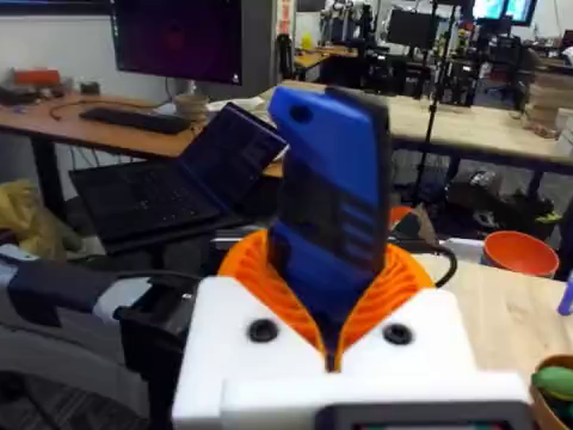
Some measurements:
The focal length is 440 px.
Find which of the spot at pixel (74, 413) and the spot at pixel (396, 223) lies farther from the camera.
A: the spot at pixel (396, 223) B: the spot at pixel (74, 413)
B
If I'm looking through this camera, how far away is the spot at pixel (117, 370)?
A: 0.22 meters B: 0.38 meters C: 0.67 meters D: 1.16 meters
B
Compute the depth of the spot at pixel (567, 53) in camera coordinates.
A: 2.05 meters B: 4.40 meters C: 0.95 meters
B
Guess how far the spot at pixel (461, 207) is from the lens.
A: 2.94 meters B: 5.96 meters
A
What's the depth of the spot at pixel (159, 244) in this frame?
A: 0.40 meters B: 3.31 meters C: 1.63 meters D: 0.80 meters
D
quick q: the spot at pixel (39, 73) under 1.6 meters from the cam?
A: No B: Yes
A
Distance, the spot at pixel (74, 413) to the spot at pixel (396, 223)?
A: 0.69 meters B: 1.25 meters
B
